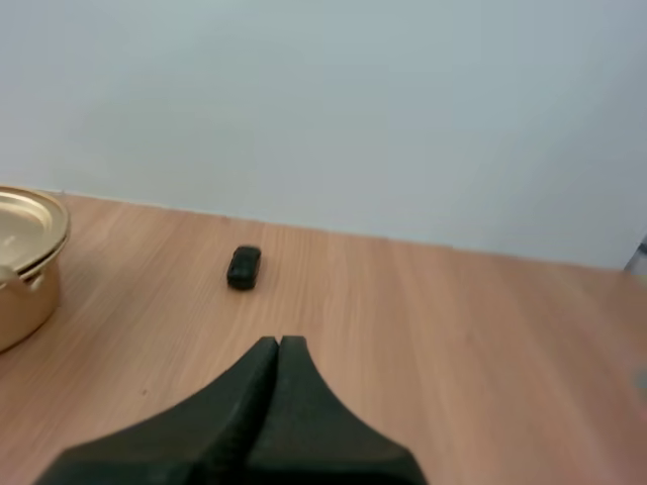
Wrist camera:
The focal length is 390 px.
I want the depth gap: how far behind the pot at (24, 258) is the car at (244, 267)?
about 119 millimetres
